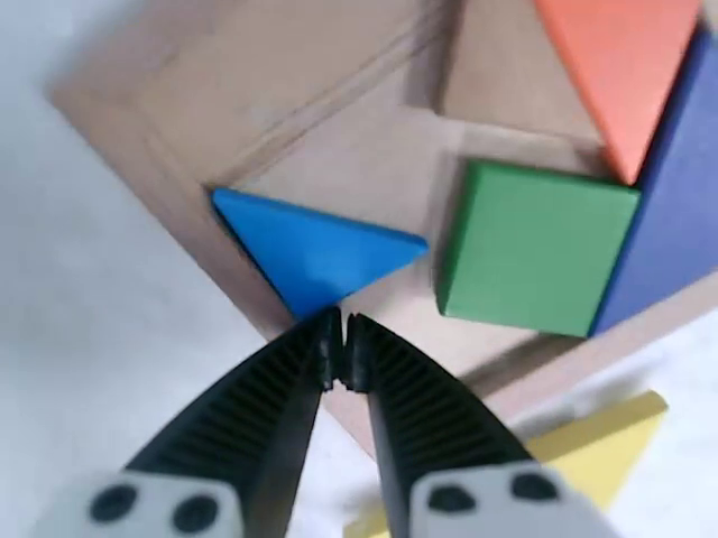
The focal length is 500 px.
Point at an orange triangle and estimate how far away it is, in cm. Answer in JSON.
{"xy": [623, 67], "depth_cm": 10.4}
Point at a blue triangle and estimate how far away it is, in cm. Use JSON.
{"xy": [309, 252], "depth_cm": 12.4}
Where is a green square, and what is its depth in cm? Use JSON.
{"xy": [533, 248], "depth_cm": 12.0}
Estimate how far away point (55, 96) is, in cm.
11.0
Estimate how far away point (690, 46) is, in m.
0.106
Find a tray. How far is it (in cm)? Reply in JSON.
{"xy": [169, 101], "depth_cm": 11.2}
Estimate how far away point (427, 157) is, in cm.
11.8
